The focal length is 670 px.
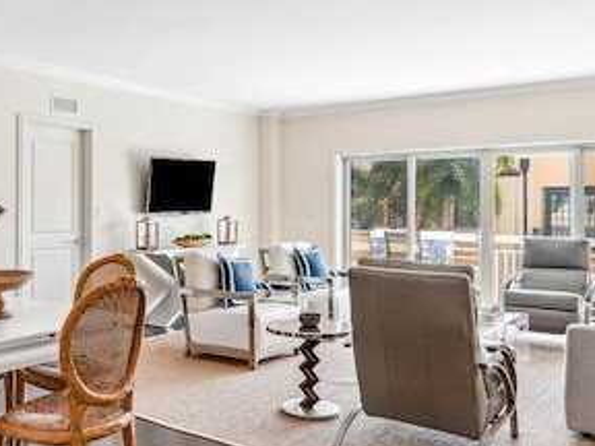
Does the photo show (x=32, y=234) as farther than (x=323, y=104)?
No

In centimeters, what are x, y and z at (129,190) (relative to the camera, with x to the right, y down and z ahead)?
(-182, -34, 705)

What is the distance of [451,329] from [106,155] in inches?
181

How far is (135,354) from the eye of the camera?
2.64 m

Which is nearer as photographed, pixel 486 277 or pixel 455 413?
pixel 455 413

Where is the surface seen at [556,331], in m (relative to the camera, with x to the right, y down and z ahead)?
(2.31, 0.99, 6.47)

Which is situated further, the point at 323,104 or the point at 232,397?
the point at 323,104

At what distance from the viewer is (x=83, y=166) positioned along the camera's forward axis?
661 centimetres

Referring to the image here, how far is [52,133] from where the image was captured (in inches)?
248

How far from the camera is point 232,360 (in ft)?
17.8

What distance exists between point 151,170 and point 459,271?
4.56 meters

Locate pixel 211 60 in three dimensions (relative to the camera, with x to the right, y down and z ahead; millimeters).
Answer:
(-782, -1448, 6003)

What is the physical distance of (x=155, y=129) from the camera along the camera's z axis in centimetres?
739

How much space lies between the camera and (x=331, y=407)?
4.19 metres

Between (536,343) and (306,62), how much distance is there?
3.28m

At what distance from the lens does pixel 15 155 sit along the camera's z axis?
19.0 ft

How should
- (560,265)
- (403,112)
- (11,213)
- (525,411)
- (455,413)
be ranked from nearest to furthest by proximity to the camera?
(455,413) < (525,411) < (11,213) < (560,265) < (403,112)

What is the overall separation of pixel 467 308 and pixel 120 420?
1.62 metres

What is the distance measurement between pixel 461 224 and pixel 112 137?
13.6 feet

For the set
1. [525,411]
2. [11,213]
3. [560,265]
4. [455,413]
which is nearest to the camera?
[455,413]

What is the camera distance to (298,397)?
4458 mm

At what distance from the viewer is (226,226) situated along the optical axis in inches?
331

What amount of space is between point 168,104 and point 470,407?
535 centimetres
